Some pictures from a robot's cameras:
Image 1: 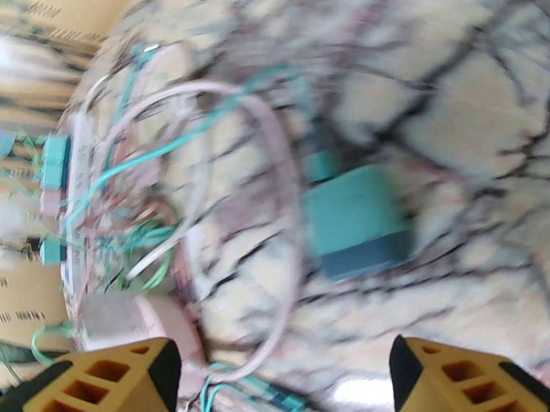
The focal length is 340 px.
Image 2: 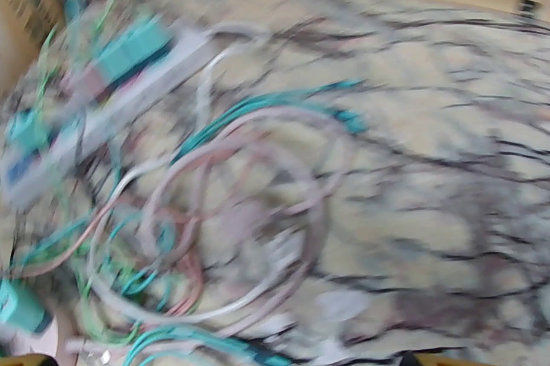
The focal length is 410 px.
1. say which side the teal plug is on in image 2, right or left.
left
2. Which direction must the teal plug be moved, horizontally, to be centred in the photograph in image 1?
left
